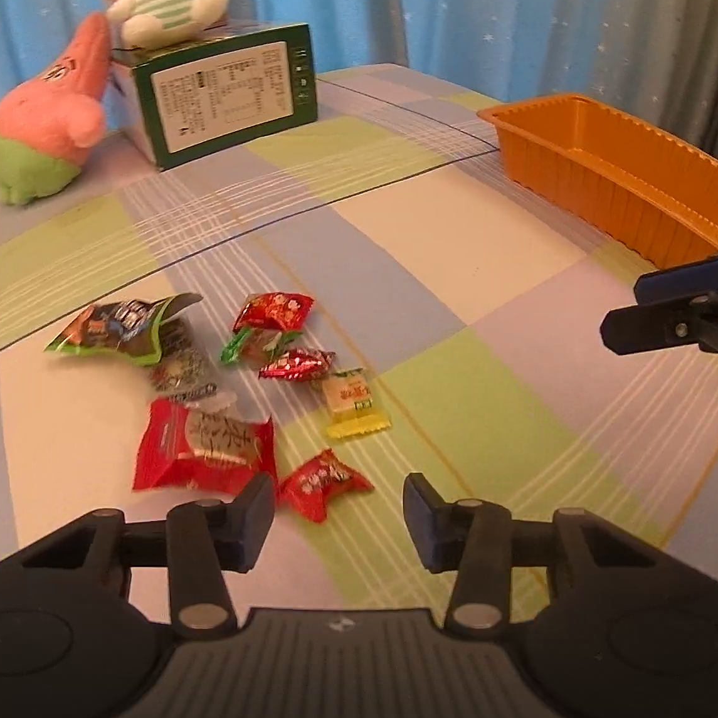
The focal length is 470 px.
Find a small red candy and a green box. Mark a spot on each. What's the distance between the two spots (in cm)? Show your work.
Small red candy: at (298, 364), depth ≈ 23.5 cm
Green box: at (232, 86), depth ≈ 42.5 cm
Offset across the image ≈ 31.2 cm
Depth offset = 42.5 − 23.5 = 19.0 cm
Straight-line distance = √(offset across the image² + depth offset²) = √(31.2² + 19.0²) = 36.5 cm
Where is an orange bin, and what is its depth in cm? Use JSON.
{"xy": [647, 171], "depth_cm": 41.3}
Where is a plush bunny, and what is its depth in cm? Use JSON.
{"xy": [163, 9], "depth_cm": 34.6}
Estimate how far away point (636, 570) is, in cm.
6.3
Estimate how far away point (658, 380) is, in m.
0.252
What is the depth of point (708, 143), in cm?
92.5
